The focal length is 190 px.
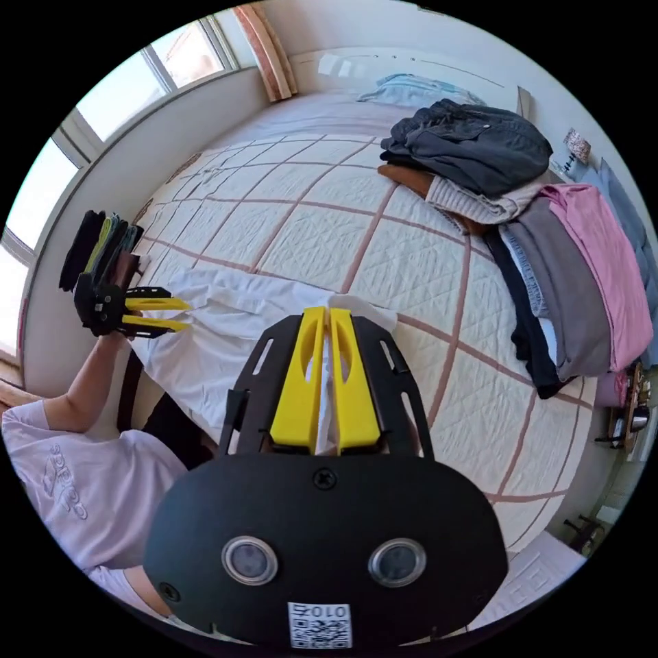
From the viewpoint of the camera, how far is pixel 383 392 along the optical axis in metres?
0.073

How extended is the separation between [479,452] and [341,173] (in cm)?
60.2

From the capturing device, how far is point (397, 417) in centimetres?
6.5

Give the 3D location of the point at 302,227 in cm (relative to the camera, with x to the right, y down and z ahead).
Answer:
(-5.0, -20.5, 32.5)

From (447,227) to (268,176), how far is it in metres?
0.468

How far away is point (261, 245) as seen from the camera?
32.6cm

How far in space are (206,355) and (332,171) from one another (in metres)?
0.493

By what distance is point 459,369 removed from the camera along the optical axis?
0.225 m

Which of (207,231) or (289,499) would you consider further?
(207,231)

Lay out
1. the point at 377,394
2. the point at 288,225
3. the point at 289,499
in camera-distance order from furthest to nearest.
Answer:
1. the point at 288,225
2. the point at 377,394
3. the point at 289,499

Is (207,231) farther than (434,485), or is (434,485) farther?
(207,231)

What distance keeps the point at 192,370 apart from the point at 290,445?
0.327 metres

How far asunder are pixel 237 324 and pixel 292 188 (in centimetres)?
34.0

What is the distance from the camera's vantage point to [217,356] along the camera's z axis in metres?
0.284

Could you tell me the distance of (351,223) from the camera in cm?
31.2

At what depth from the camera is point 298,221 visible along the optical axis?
0.330 metres

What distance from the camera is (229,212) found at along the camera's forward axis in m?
0.379

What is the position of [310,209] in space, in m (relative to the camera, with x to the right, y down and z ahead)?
(-0.038, -0.255, 0.336)

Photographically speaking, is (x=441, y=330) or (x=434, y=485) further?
(x=441, y=330)

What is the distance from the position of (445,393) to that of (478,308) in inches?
5.52

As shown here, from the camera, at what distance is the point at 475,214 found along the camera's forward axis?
0.709 feet

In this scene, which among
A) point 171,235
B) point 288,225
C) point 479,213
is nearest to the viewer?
point 479,213

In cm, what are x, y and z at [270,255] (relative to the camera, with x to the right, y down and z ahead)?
(-10.5, -14.6, 31.6)
